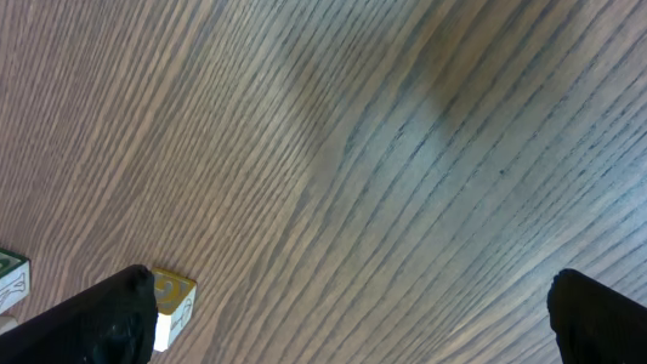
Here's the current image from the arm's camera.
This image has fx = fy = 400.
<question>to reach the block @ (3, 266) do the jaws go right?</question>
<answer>no</answer>
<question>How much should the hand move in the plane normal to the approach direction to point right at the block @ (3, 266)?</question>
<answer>left 9.4 in, then down 4.3 in</answer>
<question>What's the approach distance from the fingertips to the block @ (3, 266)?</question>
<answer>5.1 in</answer>
